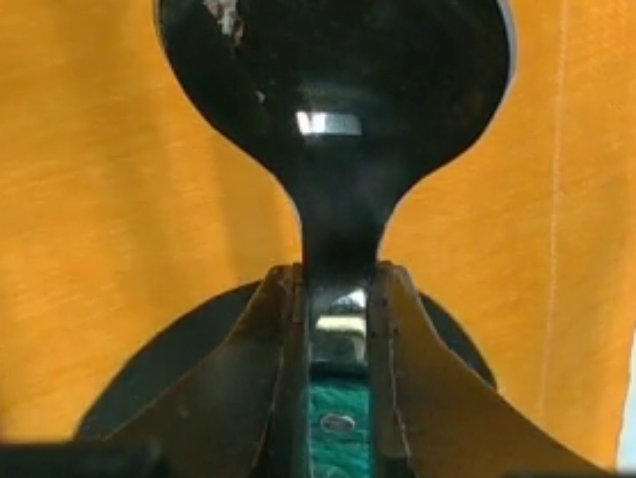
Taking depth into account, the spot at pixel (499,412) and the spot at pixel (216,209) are 0.125 m apart.
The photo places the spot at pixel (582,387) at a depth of 0.317 m.
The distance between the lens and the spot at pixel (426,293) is 0.253 m.
